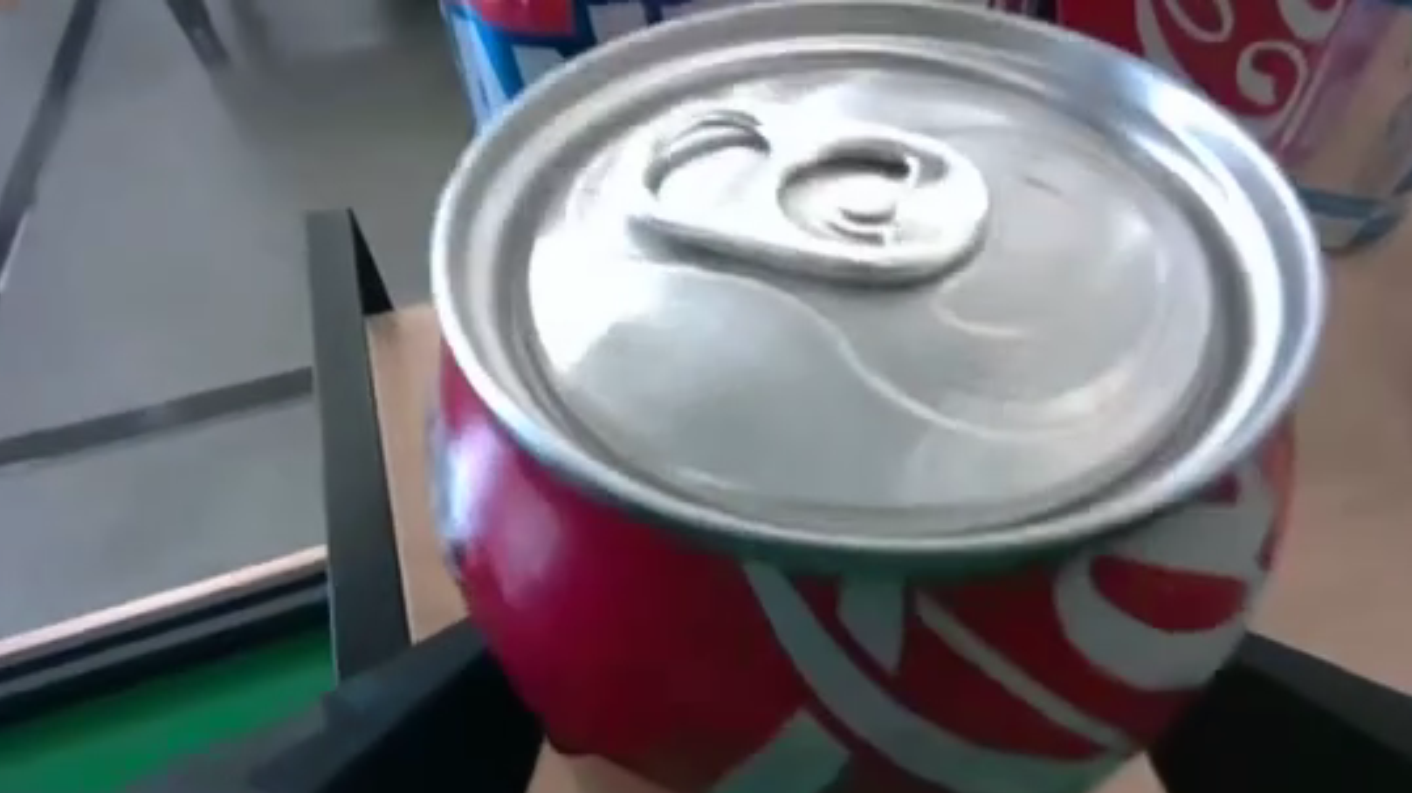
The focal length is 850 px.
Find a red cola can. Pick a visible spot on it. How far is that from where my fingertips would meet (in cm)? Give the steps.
Where the fingertips would meet: pixel (841, 628), depth ≈ 11.0 cm
Red cola can: pixel (878, 276), depth ≈ 6.3 cm
Forward = object depth − fingertip depth = 6.3 − 11.0 = -4.7 cm
Right of the fingertips ≈ -0.1 cm
Down from the fingertips ≈ -3.4 cm
Straight-line distance = √(forward² + right² + down²) = √((-4.7)² + (-0.1)² + (-3.4)²) = 5.8 cm
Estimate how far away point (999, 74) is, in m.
0.075
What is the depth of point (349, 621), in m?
0.133
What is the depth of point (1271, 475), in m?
0.062
